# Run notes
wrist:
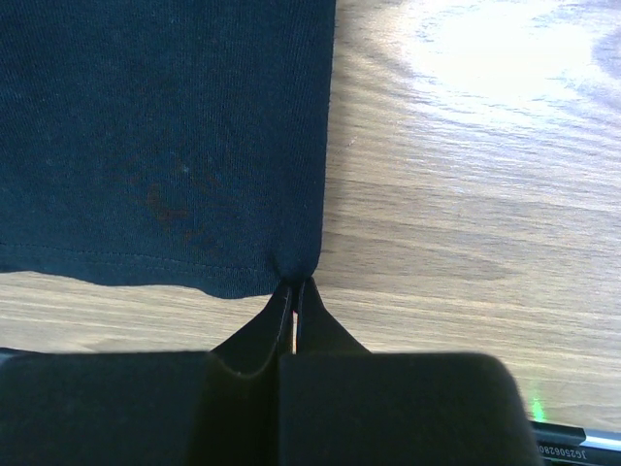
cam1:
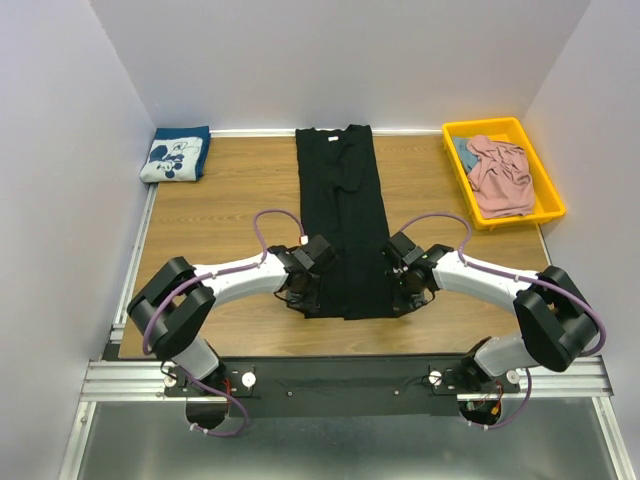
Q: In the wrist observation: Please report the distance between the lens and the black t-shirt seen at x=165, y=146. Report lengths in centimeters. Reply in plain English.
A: 11.4 centimeters, roughly.
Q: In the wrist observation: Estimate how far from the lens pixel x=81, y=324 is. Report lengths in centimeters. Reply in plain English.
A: Roughly 19.2 centimeters from the viewpoint.
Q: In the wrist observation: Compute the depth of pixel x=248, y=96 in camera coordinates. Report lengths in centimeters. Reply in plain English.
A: About 10.1 centimeters from the camera.
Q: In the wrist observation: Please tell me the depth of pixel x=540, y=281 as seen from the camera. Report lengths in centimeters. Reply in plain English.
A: Estimated at 13.8 centimeters.
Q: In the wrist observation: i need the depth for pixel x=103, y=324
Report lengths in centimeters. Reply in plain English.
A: Pixel x=103, y=324 sits about 19.0 centimeters away.
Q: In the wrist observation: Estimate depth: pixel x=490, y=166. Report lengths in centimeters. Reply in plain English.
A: I'd say 11.0 centimeters.
